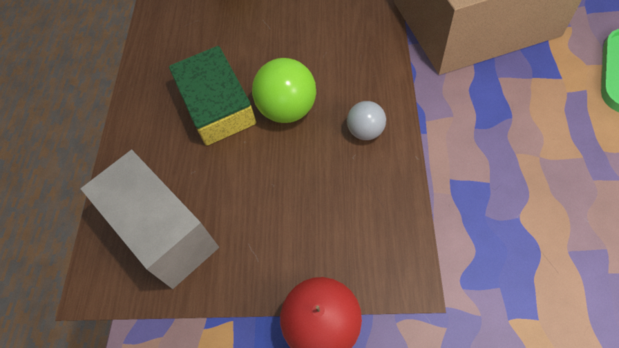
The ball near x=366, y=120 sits 45.4 cm from the camera.
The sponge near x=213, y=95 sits 48.2 cm from the camera.
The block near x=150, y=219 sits 39.3 cm from the camera.
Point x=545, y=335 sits 38.3 cm from the camera.
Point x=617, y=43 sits 51.7 cm from the camera.
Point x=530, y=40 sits 51.8 cm from the camera.
